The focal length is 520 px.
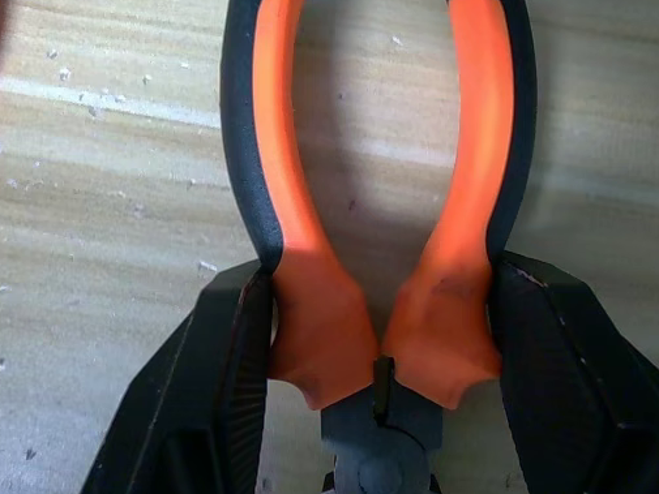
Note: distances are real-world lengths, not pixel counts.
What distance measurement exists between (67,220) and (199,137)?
1.30 inches

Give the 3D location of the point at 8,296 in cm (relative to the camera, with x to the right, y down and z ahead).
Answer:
(-6.7, 1.0, 10.6)

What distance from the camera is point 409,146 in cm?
10.8

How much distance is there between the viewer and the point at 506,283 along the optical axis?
89 millimetres

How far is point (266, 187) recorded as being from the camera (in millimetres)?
88

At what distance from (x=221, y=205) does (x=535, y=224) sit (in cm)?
6.5

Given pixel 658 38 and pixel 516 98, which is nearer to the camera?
pixel 516 98

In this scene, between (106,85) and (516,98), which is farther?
(106,85)

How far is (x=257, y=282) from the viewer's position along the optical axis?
0.086 m

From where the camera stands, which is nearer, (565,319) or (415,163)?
(565,319)

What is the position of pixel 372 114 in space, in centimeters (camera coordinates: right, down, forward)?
(0.9, -2.8, 10.9)

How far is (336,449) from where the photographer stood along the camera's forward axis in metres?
0.088

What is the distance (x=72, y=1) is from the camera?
114 mm

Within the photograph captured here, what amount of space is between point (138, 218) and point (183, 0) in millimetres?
51

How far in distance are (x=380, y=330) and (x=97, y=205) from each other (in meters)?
0.065

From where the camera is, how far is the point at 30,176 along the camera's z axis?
0.357 feet

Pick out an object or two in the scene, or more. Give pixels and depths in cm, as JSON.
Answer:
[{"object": "orange-and-black pliers", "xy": [290, 190], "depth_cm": 8.8}]

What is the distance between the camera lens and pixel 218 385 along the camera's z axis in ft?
0.208
